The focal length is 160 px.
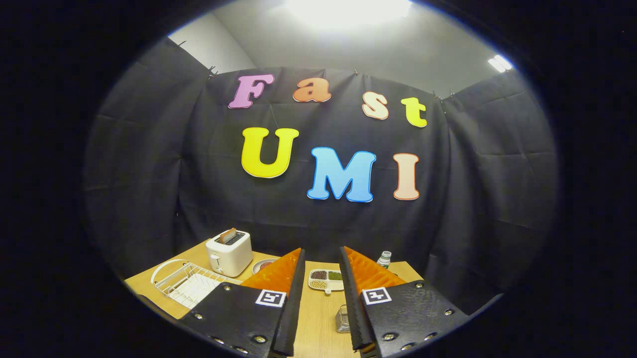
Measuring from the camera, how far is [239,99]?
82.6 centimetres

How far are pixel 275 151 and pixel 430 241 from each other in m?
1.143

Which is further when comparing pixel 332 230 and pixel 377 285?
pixel 332 230

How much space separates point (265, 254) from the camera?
28.40 inches

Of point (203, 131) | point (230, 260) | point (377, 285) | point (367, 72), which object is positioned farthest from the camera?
point (367, 72)

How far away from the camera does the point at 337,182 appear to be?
84.5 centimetres

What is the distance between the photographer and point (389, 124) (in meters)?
0.872

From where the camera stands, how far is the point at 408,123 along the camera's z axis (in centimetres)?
87.7

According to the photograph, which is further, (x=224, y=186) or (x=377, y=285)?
(x=224, y=186)

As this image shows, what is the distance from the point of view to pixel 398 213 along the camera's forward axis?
2.770 ft

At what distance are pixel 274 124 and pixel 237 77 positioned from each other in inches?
24.74

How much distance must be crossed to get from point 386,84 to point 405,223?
1080 millimetres

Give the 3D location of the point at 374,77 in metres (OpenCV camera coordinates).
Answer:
(0.368, -0.891, 0.885)

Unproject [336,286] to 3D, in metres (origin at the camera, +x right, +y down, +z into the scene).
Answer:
(0.050, 0.439, 0.506)

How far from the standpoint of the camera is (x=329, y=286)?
503 millimetres

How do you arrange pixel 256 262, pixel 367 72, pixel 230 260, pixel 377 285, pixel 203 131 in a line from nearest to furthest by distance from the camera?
pixel 377 285 → pixel 230 260 → pixel 256 262 → pixel 203 131 → pixel 367 72

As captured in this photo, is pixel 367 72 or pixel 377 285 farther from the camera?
pixel 367 72

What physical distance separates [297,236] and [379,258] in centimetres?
46.4

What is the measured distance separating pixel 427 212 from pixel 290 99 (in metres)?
1.151

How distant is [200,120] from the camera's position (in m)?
0.793

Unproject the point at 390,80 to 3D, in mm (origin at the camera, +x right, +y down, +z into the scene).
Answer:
(496, -891, 889)

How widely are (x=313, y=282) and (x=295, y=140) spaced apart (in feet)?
2.572

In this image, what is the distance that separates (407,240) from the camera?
83.6cm
